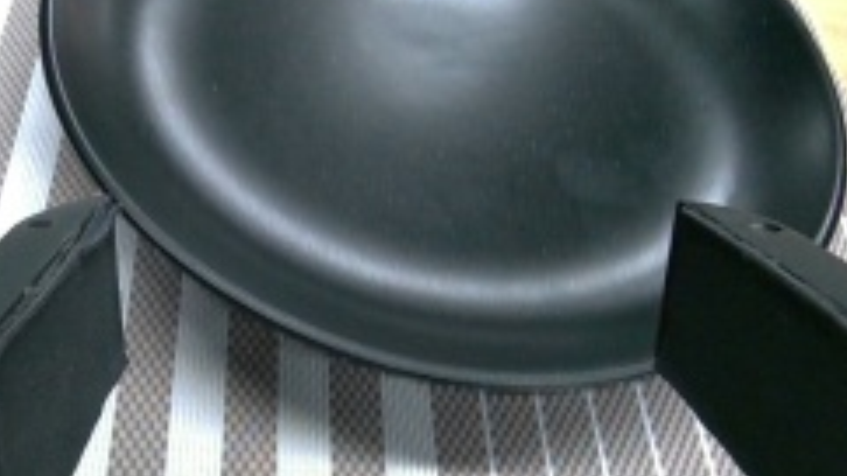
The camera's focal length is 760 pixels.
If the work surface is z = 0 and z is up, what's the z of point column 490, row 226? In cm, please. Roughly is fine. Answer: 0 cm
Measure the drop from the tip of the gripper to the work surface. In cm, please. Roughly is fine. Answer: 6 cm
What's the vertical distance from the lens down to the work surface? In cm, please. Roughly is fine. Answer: 16 cm
